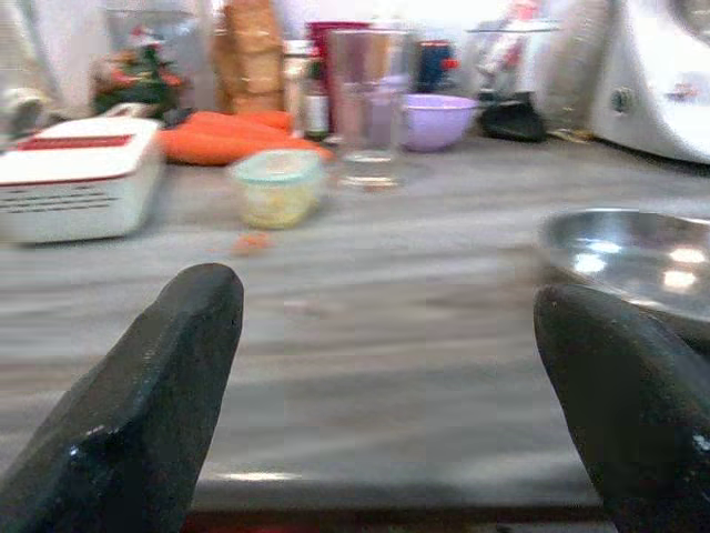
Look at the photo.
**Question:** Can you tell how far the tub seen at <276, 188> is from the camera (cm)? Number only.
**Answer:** 34.3

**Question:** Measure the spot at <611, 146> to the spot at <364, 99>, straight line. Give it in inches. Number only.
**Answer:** 16.4

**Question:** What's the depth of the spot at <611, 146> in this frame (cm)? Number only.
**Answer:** 63.6

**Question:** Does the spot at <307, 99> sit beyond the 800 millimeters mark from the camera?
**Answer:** no

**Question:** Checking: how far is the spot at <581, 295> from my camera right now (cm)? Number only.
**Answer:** 8.9

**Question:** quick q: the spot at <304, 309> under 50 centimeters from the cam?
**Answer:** yes

